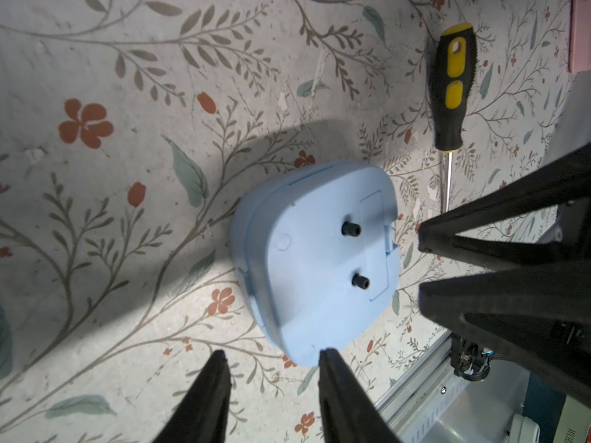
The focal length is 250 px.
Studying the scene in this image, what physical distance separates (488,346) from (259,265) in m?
0.092

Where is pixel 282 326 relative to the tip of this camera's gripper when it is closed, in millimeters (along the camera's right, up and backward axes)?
(4, 10, -9)

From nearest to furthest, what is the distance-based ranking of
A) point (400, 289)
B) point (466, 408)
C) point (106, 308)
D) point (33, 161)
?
point (33, 161) → point (106, 308) → point (400, 289) → point (466, 408)

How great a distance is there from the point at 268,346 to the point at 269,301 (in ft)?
0.231

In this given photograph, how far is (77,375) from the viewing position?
95 mm

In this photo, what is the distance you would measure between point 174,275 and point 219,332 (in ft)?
0.135

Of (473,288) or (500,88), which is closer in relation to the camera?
(473,288)

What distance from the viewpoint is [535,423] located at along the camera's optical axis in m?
0.612

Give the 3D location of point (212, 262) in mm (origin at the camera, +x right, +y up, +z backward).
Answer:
(-43, -20, -123)

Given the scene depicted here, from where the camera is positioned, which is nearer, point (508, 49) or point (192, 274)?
point (192, 274)

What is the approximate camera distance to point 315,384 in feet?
0.615

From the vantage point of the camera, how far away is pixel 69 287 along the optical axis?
0.289 feet

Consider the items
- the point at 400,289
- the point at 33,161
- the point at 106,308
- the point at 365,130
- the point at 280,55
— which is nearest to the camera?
the point at 33,161

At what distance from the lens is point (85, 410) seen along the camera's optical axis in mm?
98

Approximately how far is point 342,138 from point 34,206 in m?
0.152

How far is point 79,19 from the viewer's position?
3.06 inches

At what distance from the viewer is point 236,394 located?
0.146m

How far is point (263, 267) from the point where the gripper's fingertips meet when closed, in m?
0.034

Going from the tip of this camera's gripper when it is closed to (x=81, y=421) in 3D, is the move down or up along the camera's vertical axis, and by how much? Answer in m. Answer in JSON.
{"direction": "down", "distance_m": 0.031}

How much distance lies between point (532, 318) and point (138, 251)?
0.150m

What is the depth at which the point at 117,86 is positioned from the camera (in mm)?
87

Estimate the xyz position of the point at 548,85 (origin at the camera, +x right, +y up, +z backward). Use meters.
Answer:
(0.320, 0.163, -0.352)

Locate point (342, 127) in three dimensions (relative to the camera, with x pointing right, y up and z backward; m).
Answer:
(0.028, 0.054, -0.158)

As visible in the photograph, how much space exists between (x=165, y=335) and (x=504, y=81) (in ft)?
1.209

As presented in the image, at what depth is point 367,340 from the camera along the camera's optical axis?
0.218 metres

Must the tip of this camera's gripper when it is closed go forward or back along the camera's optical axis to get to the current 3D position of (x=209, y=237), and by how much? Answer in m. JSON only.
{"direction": "forward", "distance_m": 0.025}
